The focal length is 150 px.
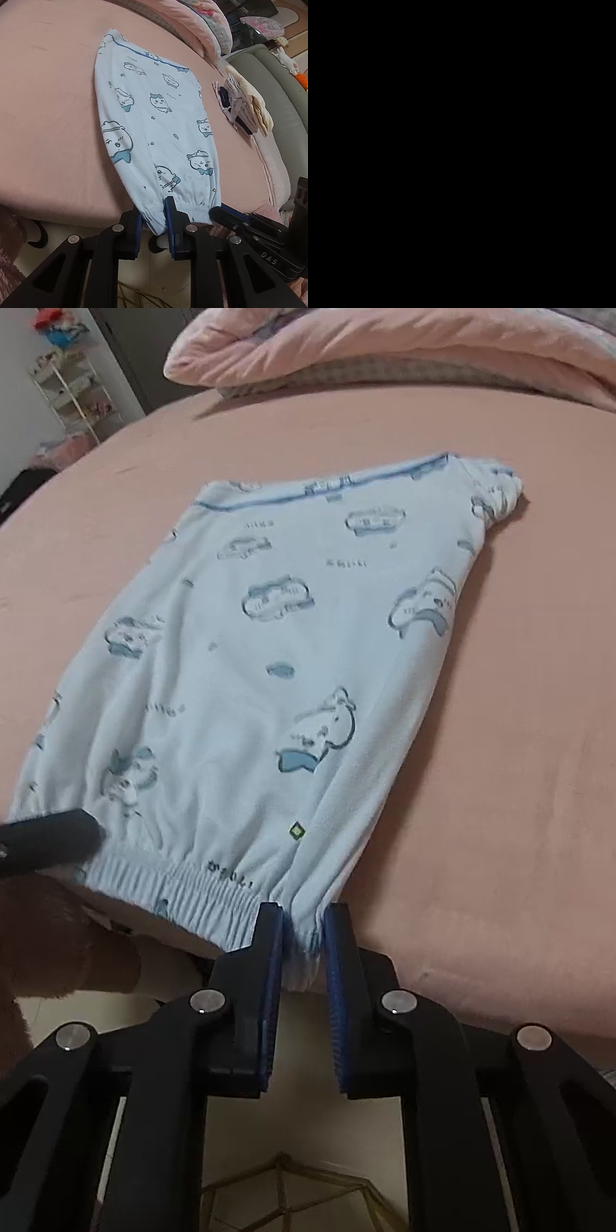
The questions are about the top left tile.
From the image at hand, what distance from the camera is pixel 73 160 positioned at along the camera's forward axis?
121mm

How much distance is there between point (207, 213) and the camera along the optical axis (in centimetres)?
16.6

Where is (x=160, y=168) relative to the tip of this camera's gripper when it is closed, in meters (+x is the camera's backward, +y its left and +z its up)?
(-0.023, -0.006, 0.026)

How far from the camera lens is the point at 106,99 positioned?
0.144 meters

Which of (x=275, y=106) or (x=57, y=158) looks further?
(x=275, y=106)

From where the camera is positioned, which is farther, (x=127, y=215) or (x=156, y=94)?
(x=156, y=94)

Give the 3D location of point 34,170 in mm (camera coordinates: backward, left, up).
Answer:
(-95, 104, -13)

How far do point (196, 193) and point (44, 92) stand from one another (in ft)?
0.716

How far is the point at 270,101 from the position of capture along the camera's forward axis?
0.850 metres

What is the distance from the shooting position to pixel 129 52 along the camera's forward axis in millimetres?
223

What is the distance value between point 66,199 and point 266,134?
558mm

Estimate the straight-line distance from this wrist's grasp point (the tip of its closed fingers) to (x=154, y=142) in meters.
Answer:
0.066

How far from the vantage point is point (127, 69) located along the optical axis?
194 millimetres

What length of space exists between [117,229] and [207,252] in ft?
0.160

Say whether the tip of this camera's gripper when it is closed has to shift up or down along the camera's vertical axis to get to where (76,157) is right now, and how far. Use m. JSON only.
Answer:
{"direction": "up", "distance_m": 0.038}

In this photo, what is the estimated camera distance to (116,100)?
15.2cm

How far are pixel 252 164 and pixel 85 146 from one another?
0.514 metres

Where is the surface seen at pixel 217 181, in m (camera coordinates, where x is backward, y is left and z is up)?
(-0.195, -0.091, -0.039)

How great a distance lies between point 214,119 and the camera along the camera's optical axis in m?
0.353

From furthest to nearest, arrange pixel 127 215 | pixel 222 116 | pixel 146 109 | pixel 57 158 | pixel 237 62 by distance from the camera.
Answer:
pixel 237 62, pixel 222 116, pixel 146 109, pixel 57 158, pixel 127 215

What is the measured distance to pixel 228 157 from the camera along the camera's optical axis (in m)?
0.318

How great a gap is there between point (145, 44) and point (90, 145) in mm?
347

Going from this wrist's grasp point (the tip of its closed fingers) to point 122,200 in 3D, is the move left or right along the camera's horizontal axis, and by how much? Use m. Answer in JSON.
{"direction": "left", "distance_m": 0.031}

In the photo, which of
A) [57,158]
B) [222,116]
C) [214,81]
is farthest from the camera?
[214,81]

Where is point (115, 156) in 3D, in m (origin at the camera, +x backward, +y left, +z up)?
(-0.116, 0.032, -0.002)

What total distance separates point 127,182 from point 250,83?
4.748 feet

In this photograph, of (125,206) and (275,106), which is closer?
(125,206)
